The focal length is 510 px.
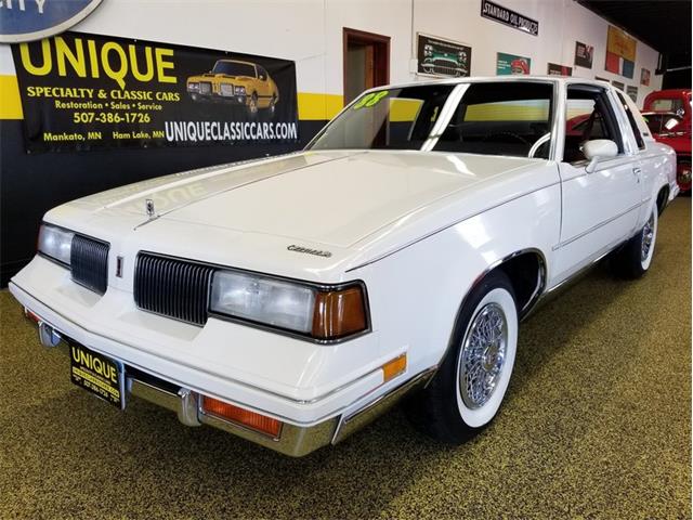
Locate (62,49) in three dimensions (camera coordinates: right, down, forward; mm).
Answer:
(-2219, -1644, 3963)

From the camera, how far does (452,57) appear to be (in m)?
8.27

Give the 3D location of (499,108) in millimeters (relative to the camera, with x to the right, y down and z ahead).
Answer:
(816, -804, 2703)

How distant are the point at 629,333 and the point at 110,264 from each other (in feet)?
9.04

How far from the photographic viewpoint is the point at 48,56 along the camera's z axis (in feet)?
12.8

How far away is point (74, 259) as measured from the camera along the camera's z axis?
1.77 meters

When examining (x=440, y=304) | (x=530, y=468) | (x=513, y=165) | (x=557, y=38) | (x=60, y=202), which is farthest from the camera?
(x=557, y=38)

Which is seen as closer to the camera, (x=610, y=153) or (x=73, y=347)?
(x=73, y=347)

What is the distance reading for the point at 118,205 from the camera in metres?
1.83

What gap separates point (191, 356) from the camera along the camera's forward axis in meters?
1.30

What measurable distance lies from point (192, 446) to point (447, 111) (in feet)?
6.63

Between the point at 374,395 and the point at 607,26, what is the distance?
16.4m

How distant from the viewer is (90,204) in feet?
6.25

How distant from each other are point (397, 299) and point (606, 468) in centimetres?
107

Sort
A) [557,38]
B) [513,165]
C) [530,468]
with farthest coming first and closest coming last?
[557,38], [513,165], [530,468]

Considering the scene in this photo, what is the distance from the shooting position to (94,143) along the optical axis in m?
4.27

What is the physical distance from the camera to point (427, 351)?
57.4 inches

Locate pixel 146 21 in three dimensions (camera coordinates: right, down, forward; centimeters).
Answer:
(-176, -210, 447)

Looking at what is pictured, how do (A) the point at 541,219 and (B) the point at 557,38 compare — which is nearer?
(A) the point at 541,219

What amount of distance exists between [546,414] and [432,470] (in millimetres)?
631

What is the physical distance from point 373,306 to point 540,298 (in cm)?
118

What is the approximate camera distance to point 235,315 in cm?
134

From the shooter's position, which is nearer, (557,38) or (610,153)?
(610,153)
